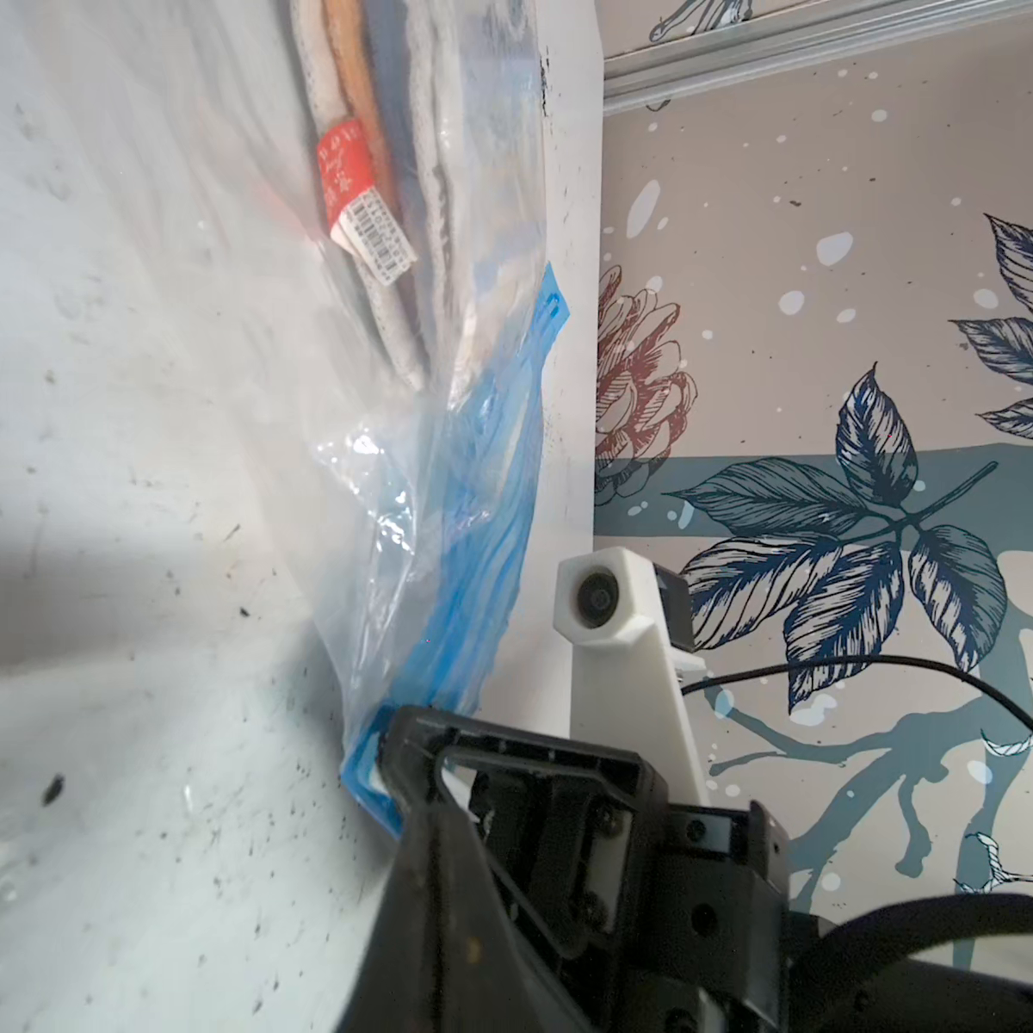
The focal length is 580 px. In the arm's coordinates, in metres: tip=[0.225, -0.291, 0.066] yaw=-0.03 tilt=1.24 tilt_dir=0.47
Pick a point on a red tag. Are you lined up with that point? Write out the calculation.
Red tag: pixel (343, 148)
Going straight down, the gripper lands at: (189, 780)
Offset right in the image ≈ 0.039 m
Offset up in the image ≈ 0.134 m
Image right, in the arm's axes = (cos(yaw), sin(yaw)) = (cos(-0.03), sin(-0.03)) = (1.000, -0.030)
Image up, in the arm's axes = (-sin(yaw), cos(yaw)) = (0.030, 1.000)
Move = offset right × image right + offset up × image up = 0.039 × (1.000, -0.030) + 0.134 × (0.030, 1.000) = (0.043, 0.133) m
Target = tip + move = (0.225, -0.291) + (0.043, 0.133) = (0.268, -0.158) m
Distance to move = √(0.043² + 0.133²) = 0.140 m
Lined up (within 0.02 m)? 0.140 ≥ 0.02, so no
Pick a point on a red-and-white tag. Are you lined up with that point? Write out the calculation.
Red-and-white tag: pixel (365, 231)
Going straight down, the gripper lands at: (189, 780)
Offset right in the image ≈ 0.047 m
Offset up in the image ≈ 0.117 m
Image right, in the arm's axes = (cos(yaw), sin(yaw)) = (cos(-0.03), sin(-0.03)) = (1.000, -0.030)
Image up, in the arm's axes = (-sin(yaw), cos(yaw)) = (0.030, 1.000)
Move = offset right × image right + offset up × image up = 0.047 × (1.000, -0.030) + 0.117 × (0.030, 1.000) = (0.051, 0.116) m
Target = tip + move = (0.225, -0.291) + (0.051, 0.116) = (0.276, -0.175) m
Distance to move = √(0.051² + 0.116²) = 0.127 m
Lined up (within 0.02 m)? 0.127 ≥ 0.02, so no
